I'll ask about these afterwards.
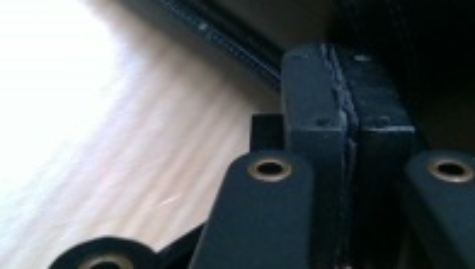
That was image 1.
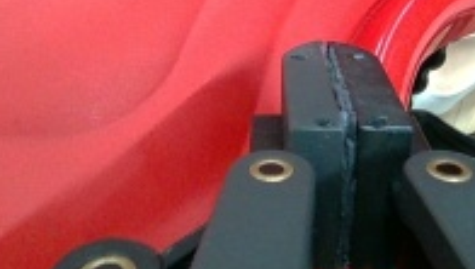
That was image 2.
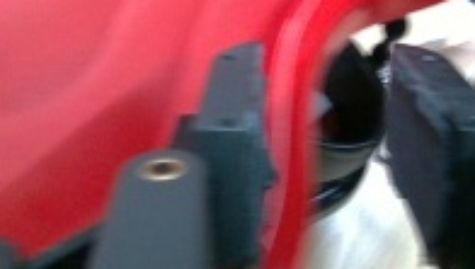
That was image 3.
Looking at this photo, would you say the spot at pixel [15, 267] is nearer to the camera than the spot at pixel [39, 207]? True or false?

True

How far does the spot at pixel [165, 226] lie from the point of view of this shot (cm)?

6.4 centimeters

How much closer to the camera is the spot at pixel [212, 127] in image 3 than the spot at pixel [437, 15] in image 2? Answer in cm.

5.7 centimeters

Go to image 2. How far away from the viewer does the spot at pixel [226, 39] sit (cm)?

13.9 centimeters

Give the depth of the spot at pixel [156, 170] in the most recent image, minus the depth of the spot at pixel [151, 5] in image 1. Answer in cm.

-6.5 centimeters

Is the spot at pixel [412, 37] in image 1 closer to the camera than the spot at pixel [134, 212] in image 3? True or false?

False

